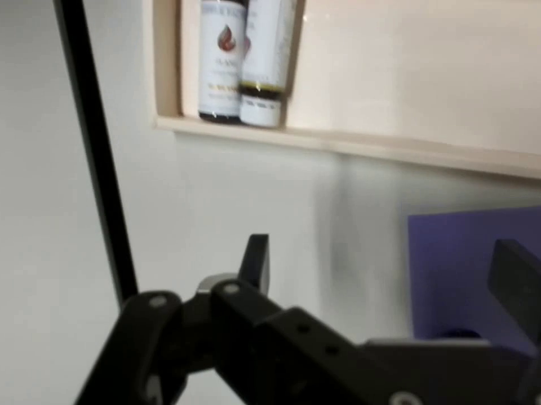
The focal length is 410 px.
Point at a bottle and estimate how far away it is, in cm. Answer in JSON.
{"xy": [216, 55], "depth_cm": 22.0}
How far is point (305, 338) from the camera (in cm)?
8.8
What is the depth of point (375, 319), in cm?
26.9
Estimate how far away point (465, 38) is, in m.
0.216
